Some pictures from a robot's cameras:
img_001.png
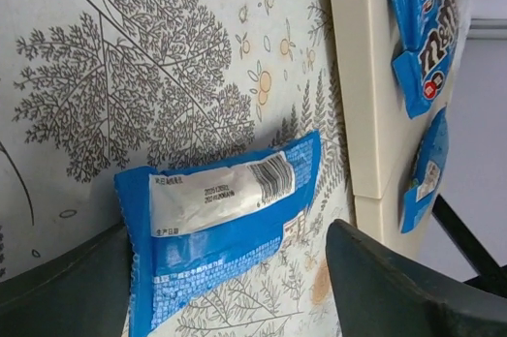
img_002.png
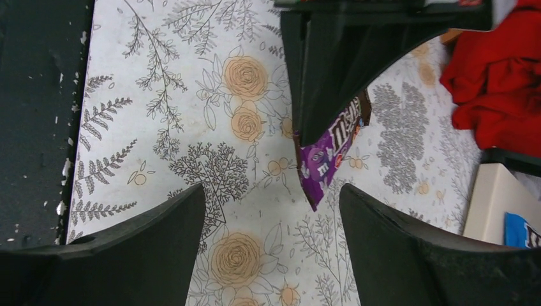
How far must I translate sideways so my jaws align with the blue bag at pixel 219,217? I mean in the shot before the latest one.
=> The lateral shift required before the jaws line up with the blue bag at pixel 219,217 is 0.4cm to the left.
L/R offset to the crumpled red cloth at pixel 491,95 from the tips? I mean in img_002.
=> Seen from the wrist camera, the crumpled red cloth at pixel 491,95 is offset from the fingertips by 25.8cm to the right.
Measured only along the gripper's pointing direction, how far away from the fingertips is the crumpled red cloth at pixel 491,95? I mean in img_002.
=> Along the gripper's pointing direction, the crumpled red cloth at pixel 491,95 lies ahead of the fingertips by 17.9cm.
